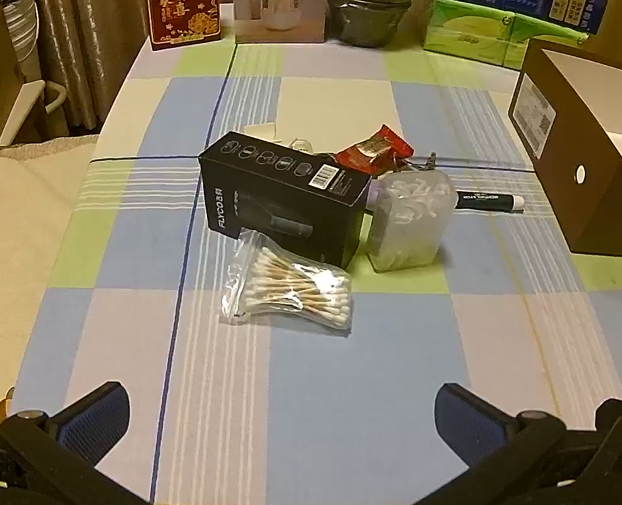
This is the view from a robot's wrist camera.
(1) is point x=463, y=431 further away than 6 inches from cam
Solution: no
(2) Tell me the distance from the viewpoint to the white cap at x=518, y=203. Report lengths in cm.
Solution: Approximately 43.9 centimetres.
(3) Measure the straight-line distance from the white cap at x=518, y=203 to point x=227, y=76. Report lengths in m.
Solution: It's about 0.386 metres.
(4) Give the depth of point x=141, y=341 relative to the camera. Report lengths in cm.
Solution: I'd estimate 32.3 centimetres.
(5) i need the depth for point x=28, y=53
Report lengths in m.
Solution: I'd estimate 1.192 metres.
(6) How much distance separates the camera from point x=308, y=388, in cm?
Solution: The depth is 30.9 centimetres.
